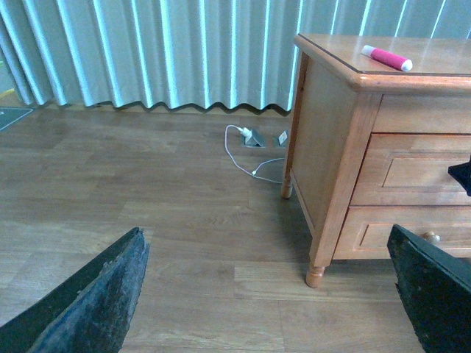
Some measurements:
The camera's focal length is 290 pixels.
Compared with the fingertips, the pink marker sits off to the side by 22.7 centimeters to the right.
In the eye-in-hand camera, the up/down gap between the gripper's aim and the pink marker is 0.8 centimeters up.
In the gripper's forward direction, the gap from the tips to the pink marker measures 36.6 centimeters.
